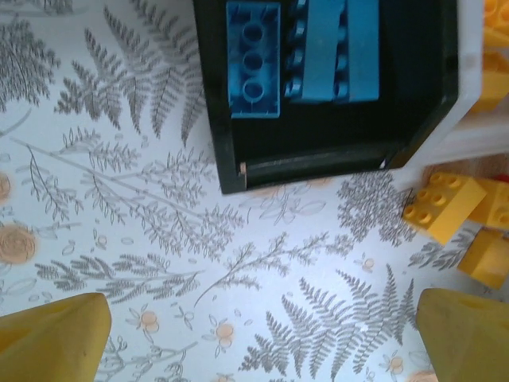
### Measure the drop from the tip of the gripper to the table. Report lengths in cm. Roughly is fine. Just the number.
13

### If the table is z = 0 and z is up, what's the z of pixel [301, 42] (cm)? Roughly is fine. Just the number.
3

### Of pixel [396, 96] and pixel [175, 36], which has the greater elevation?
pixel [396, 96]

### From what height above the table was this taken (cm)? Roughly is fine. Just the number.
22

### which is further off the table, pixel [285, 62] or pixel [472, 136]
pixel [472, 136]

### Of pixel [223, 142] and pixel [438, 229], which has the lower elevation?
pixel [438, 229]

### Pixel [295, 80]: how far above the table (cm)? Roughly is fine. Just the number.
3

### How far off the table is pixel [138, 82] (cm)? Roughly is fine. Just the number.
0

